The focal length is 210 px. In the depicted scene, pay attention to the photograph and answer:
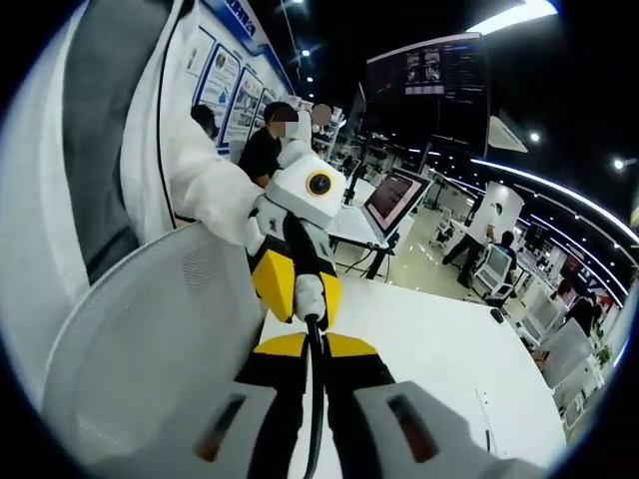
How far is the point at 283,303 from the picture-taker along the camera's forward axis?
12.2 cm

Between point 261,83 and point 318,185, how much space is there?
11.317ft

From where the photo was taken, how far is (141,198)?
185mm

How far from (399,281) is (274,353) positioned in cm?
257.5

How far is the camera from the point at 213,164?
273mm

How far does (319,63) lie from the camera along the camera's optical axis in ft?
9.63

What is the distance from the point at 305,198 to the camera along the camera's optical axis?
21.2cm

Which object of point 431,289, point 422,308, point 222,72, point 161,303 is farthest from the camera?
point 431,289

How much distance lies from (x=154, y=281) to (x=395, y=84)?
34.10 inches

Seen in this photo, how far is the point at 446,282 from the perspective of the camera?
277.2 centimetres

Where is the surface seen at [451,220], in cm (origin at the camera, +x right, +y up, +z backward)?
(281.2, 44.1, -383.4)

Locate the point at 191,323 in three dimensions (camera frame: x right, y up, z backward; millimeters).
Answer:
(-174, -113, -230)

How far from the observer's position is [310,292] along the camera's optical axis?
0.13 m

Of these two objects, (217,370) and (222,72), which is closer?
(217,370)

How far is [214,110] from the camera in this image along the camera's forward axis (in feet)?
5.70

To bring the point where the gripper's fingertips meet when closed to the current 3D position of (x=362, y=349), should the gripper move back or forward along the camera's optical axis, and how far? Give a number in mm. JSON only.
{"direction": "back", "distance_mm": 39}

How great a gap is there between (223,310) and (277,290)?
234 mm

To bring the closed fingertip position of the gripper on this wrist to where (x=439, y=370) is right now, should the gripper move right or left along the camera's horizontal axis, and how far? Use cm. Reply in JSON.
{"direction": "right", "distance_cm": 30.7}

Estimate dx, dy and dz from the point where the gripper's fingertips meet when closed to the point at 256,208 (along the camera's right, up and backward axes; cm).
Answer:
(-6.7, 9.4, -7.4)

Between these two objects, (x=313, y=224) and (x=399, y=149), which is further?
(x=399, y=149)

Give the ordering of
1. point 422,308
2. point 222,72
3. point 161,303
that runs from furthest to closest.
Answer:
point 222,72 > point 422,308 > point 161,303

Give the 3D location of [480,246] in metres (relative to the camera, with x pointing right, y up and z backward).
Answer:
(2.626, -0.102, -2.695)

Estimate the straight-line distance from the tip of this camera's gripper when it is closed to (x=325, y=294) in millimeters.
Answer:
32

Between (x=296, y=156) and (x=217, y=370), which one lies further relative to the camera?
(x=217, y=370)

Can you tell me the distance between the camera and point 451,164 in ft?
15.41

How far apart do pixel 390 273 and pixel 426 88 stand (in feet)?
7.71

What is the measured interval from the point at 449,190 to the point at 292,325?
237.08 inches
